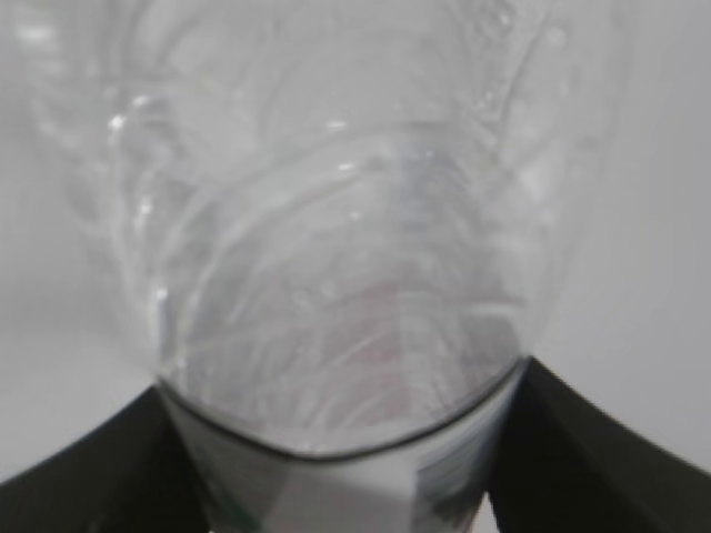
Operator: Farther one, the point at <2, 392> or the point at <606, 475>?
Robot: That would be the point at <2, 392>.
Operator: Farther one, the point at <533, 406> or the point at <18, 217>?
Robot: That would be the point at <18, 217>.
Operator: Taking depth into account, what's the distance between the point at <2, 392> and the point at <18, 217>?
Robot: Approximately 7.8cm.
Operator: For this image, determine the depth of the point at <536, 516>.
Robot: About 8.1cm from the camera.
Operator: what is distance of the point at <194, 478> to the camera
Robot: Depth: 8.9cm.
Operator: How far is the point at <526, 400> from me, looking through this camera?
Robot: Depth: 8.7cm.
